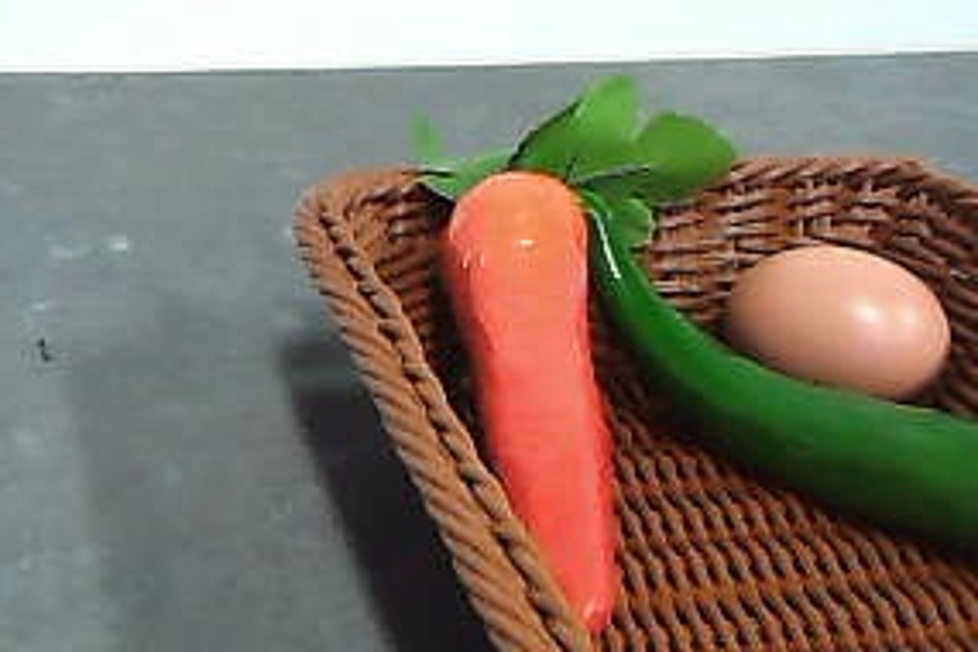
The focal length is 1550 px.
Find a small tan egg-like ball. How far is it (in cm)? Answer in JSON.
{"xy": [835, 320], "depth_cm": 41.3}
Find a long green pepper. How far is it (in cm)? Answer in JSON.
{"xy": [863, 447], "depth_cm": 37.1}
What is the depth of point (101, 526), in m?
0.394
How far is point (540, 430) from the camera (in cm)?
35.7
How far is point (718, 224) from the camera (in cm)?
45.3
